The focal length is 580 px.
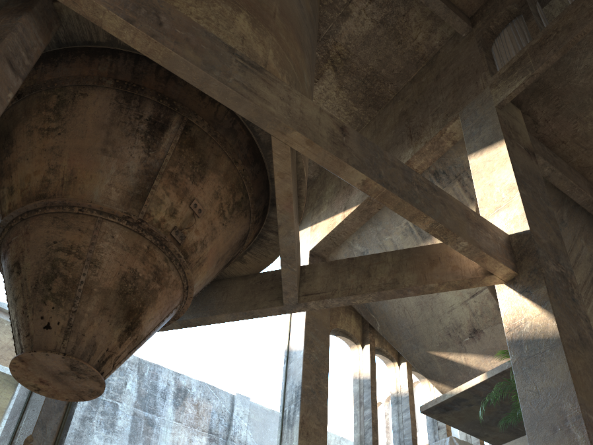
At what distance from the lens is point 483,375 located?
9.13 metres

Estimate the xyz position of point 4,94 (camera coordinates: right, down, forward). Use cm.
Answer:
(-226, -98, 465)

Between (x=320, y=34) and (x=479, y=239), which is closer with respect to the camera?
(x=479, y=239)

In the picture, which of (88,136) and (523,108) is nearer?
(88,136)

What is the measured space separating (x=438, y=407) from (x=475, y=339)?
4.38ft

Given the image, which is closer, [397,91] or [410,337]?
[410,337]

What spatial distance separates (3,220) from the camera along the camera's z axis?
5.40 m

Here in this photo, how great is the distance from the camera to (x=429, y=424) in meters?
48.5

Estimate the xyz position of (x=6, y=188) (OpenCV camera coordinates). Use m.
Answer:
(-2.77, -0.32, 5.60)

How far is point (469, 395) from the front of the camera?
939cm

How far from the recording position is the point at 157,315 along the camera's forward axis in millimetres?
5557

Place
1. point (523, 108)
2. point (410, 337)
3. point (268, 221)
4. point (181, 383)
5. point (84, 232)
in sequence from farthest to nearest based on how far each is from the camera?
point (181, 383) → point (410, 337) → point (523, 108) → point (268, 221) → point (84, 232)

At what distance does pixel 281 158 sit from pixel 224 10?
5.55ft

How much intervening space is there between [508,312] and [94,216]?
4.53 meters

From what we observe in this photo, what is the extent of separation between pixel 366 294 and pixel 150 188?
2.96 m

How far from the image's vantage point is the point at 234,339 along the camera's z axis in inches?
1086

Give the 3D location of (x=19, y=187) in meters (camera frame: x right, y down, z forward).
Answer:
(-2.57, -0.32, 5.46)

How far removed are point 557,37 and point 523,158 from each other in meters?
1.67

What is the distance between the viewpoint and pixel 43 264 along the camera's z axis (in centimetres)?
506

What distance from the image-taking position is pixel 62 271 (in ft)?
16.5

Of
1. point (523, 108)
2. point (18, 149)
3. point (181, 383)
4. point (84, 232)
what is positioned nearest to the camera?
point (84, 232)

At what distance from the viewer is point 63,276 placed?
500 cm

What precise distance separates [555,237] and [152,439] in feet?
149
